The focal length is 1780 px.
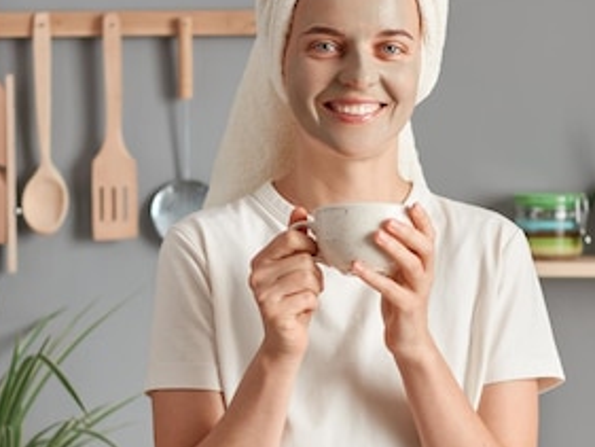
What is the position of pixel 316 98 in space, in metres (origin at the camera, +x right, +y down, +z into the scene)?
(0.02, -0.11, 1.51)

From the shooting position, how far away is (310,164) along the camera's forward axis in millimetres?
1576

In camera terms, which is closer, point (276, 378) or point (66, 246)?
point (276, 378)

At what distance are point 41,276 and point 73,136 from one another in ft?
0.66

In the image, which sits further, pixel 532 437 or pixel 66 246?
pixel 66 246

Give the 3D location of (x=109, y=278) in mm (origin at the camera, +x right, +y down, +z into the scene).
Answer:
(-265, 77, 2496)

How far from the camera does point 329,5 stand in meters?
1.49

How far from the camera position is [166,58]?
97.9 inches

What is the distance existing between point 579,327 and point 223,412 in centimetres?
108

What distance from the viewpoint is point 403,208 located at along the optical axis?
1.43m

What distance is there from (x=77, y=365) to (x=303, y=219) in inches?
43.4

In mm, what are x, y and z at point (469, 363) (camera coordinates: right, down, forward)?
(149, 121, 1545)

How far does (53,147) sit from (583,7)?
76 centimetres

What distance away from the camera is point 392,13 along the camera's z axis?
1.50 metres

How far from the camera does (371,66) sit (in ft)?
4.88

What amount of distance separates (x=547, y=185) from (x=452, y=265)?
975mm

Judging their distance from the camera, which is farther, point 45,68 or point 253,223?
point 45,68

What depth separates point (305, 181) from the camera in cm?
158

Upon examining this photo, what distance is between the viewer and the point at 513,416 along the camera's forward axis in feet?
5.03

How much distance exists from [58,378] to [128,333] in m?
0.13

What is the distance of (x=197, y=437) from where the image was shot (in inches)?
59.7
